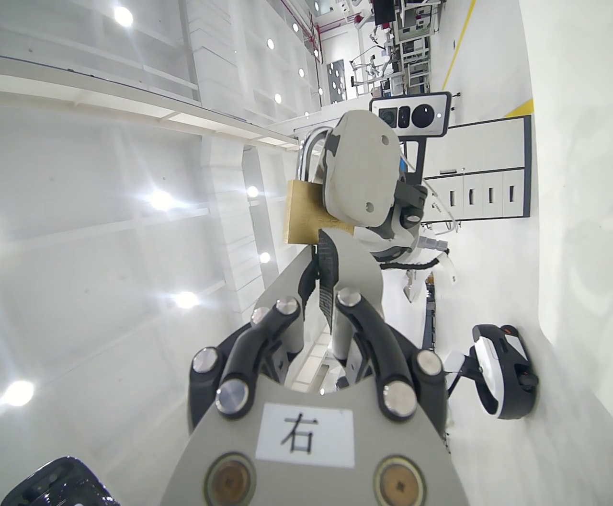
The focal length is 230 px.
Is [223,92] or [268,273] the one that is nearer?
[223,92]

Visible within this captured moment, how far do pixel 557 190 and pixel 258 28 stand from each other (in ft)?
23.503

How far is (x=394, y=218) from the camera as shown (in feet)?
0.496

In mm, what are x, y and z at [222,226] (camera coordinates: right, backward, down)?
(-1706, -4394, -262)

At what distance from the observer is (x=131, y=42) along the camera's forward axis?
320.5cm

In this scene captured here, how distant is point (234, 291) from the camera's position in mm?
4604

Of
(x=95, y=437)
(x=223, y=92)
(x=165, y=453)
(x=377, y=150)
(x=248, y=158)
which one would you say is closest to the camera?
(x=377, y=150)

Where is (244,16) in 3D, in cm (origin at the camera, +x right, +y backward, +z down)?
(-151.7, -483.2, -503.9)

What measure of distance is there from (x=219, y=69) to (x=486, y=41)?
4.464 m

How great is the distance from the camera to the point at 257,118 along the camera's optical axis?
17.120 feet

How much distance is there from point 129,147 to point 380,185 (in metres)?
4.336

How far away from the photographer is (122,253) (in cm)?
312.1

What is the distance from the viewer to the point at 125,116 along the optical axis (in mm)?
2976

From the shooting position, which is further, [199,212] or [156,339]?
[199,212]

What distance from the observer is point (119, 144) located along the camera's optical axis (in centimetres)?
309.7

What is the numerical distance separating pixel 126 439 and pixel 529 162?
564.8 centimetres

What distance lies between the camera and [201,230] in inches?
164.60

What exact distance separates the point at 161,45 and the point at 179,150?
1.833 meters

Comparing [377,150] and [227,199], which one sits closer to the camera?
[377,150]

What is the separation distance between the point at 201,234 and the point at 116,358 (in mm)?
2272

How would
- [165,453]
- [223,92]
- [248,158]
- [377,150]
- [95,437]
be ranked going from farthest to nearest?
[248,158], [223,92], [165,453], [95,437], [377,150]

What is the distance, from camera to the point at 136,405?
311.9 centimetres

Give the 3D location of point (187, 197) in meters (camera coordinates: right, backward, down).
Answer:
(-2.189, -3.963, -0.762)
